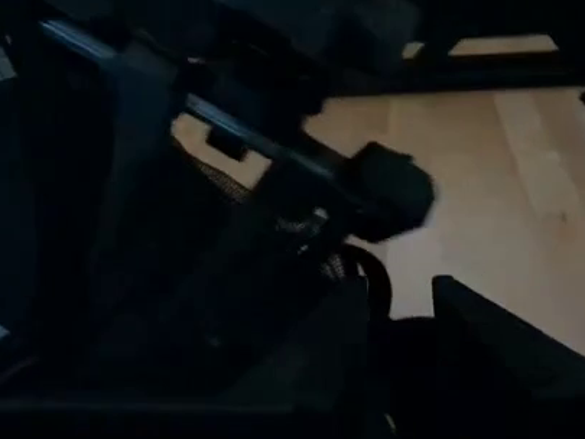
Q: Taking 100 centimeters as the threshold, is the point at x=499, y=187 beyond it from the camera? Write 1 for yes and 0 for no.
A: 0
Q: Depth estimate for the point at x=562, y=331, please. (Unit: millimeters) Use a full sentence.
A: The point at x=562, y=331 has a depth from the camera of 302 millimeters.
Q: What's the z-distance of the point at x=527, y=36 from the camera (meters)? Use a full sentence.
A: From where the picture was taken, the point at x=527, y=36 is about 0.628 meters away.
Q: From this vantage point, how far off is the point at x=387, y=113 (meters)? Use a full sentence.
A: Seen from the camera, the point at x=387, y=113 lies at a depth of 0.569 meters.
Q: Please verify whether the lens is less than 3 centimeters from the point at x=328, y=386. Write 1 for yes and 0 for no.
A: 0
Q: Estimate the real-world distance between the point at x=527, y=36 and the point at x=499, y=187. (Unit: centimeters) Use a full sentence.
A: Measured in 3D, the distance from the point at x=527, y=36 to the point at x=499, y=187 is 33.4 centimeters.
